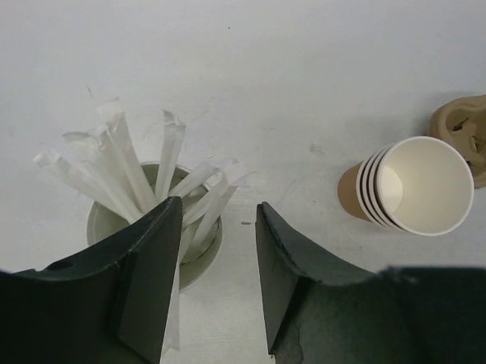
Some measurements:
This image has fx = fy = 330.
[request] how far do I still have to push forward to be even with the brown pulp cup carrier at (464, 122)
Measure in millimeters.
[reply] 232
